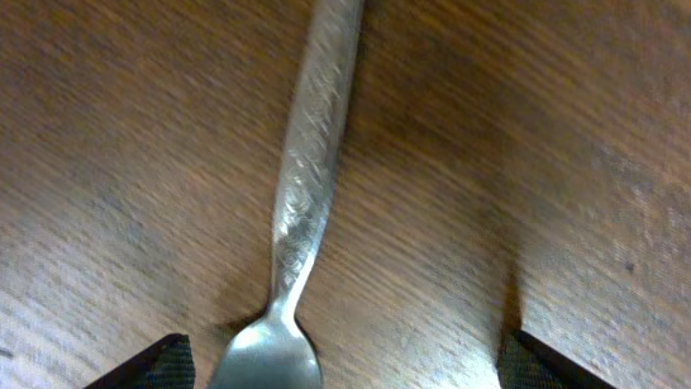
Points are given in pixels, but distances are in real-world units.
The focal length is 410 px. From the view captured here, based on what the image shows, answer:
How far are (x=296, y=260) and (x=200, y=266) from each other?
24mm

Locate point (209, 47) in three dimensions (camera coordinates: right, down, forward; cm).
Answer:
(-2.7, -2.9, 8.1)

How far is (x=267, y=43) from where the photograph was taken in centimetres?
8.0

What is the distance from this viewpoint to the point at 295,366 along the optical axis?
0.10 metres

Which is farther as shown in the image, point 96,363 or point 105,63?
point 96,363

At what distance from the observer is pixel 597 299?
89 mm

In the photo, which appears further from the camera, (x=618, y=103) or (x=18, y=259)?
(x=18, y=259)

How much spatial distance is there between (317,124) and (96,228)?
0.195 feet

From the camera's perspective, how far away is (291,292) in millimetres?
95

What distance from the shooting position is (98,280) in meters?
0.10

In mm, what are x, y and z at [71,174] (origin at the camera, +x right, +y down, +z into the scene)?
(-62, -5, 93)

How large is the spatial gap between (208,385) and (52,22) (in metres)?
0.09

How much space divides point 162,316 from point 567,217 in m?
0.10

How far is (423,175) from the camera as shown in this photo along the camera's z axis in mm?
84

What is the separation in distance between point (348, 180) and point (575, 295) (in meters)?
0.06

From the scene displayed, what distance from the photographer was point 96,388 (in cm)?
6.7

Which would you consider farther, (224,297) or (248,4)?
(224,297)

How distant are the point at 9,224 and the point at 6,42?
0.04 meters

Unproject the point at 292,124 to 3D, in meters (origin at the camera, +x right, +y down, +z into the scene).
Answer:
(-0.010, -0.014, 0.083)

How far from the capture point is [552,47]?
0.07 metres

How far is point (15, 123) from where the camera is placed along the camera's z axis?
0.09 meters
